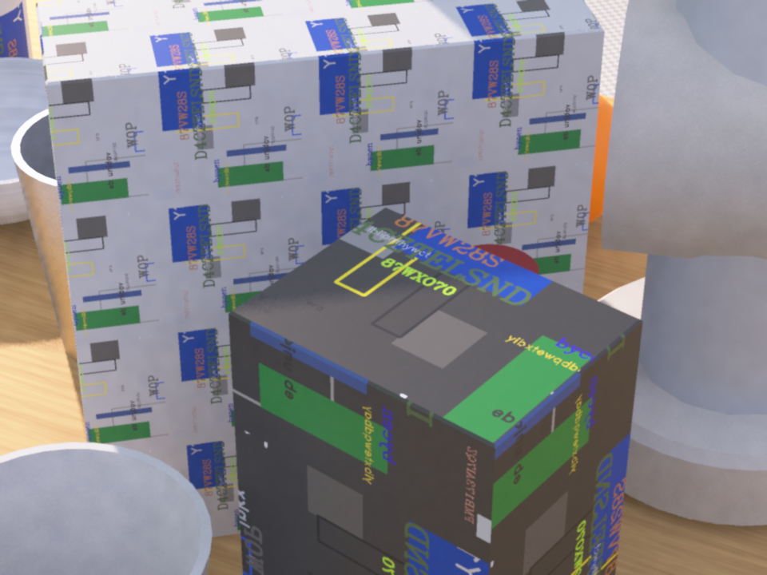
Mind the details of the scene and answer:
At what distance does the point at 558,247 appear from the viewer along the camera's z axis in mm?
629

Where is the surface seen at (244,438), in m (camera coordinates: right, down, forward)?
(-0.041, 0.044, 0.533)

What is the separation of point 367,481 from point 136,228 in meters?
0.135

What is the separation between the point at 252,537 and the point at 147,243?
10.5 centimetres

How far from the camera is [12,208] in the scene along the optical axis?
2.655ft

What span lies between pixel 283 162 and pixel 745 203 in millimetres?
157

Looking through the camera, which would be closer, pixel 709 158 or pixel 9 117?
pixel 709 158

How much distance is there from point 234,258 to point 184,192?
1.24 inches

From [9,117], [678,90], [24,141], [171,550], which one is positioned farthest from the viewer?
[9,117]

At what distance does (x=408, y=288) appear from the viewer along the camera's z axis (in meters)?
0.518

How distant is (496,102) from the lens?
1.936 feet

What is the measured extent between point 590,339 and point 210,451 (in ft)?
0.643

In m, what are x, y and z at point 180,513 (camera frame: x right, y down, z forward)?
(-0.062, 0.069, 0.556)

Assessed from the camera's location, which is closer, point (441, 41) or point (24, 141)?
point (441, 41)

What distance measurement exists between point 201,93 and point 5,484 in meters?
0.136

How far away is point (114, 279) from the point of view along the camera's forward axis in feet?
1.963

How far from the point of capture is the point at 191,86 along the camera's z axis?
22.17 inches

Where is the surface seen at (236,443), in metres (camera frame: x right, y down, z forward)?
(-0.043, 0.046, 0.537)

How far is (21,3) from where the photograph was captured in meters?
0.902

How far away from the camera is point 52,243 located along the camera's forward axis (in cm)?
71.6

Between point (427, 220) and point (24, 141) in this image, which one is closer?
point (427, 220)

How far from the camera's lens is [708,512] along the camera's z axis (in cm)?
67.3

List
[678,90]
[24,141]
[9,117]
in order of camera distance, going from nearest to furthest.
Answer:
[678,90] < [24,141] < [9,117]
